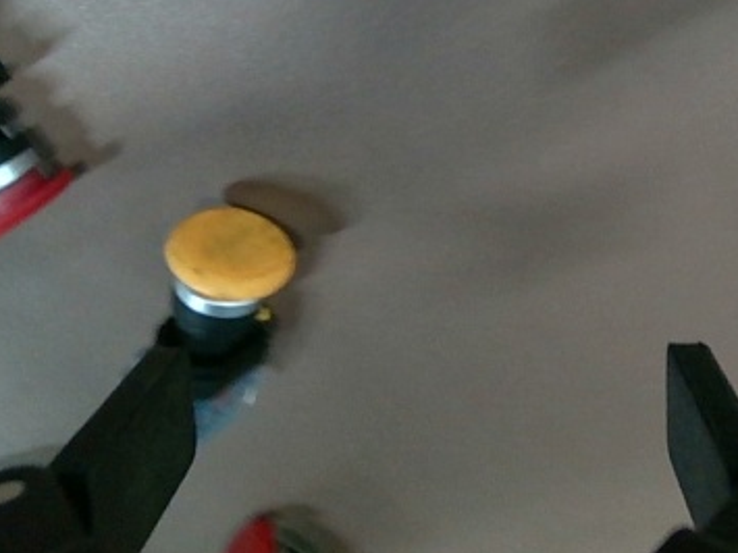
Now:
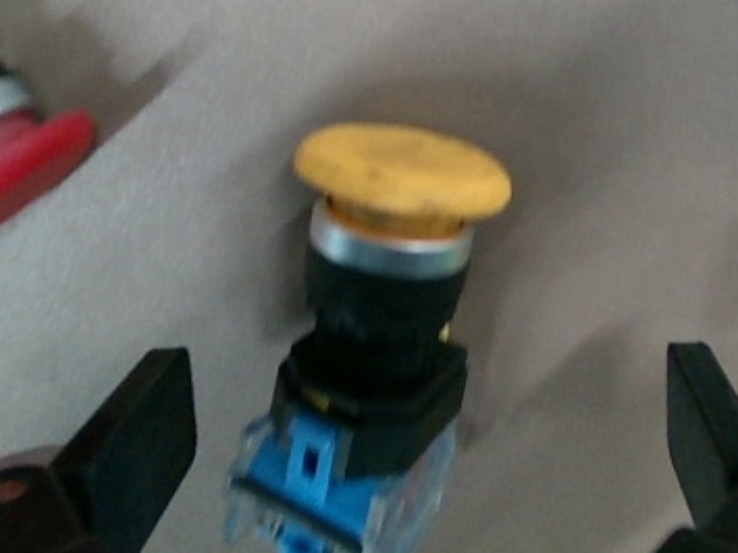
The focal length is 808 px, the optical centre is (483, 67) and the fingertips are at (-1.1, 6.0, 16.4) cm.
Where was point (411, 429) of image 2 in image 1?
[220, 379]
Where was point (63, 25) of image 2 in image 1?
[60, 111]
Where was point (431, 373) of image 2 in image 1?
[237, 351]
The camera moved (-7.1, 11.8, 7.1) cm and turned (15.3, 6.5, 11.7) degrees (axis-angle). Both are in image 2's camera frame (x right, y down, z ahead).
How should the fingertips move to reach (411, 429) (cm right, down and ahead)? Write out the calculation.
In image 1: (220, 379)
Lens distortion: small
Corrected for the turn = (220, 379) rotated by (-15.3, -6.5, -11.7) degrees = (169, 757)
Disparity in y = 757 - 429 = 328 px
Pixels from centre = 757 - 67 = 690 px
Depth = (focal length * move down - pixels from centre * move ahead) / disparity = (808 * 11.8 - 690 * 7.1) / 328 = (9534.4 - 4899) / 328 = 4635.4 / 328 = 14.1 cm
Right of the camera = (x - centre x) * depth / focal length = (411 - 483) * 14.1 / 808 = -1.3 cm
Down from the camera = (y - centre y) * depth / focal length = (429 - 67) * 14.1 / 808 = 6.3 cm
Offset = (right, down, depth) - fingertips = (-1.3, 6.3, 14.1) - (-1.1, 6.0, 16.4) = (-0.2, 0.3, -2.3) cm
Would the fingertips close on that exact spot? yes
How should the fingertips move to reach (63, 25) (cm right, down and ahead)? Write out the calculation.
In image 1: (60, 111)
Lens distortion: small
Corrected for the turn = (60, 111) rotated by (-15.3, -6.5, -11.7) degrees = (-56, 457)
Disparity in y = 457 - 25 = 432 px
Pixels from centre = 457 - 67 = 390 px
Depth = (focal length * move down - pixels from centre * move ahead) / disparity = (808 * 11.8 - 390 * 7.1) / 432 = (9534.4 - 2769) / 432 = 6765.4 / 432 = 15.7 cm
Right of the camera = (x - centre x) * depth / focal length = (63 - 483) * 15.7 / 808 = -8.2 cm
Down from the camera = (y - centre y) * depth / focal length = (25 - 67) * 15.7 / 808 = -0.8 cm
Offset = (right, down, depth) - fingertips = (-8.2, -0.8, 15.7) - (-1.1, 6.0, 16.4) = (-7.1, -6.8, -0.7) cm
Would the fingertips close on that exact spot? no
